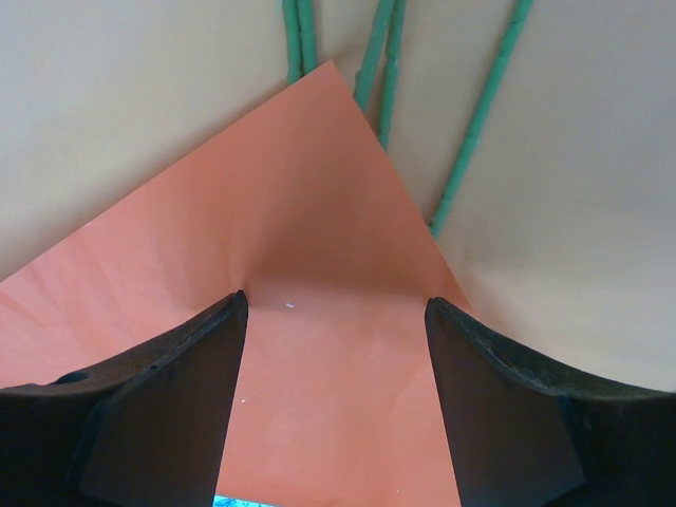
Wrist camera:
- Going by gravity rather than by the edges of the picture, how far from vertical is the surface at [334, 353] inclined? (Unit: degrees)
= 87
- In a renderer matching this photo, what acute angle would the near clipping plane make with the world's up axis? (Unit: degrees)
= 67
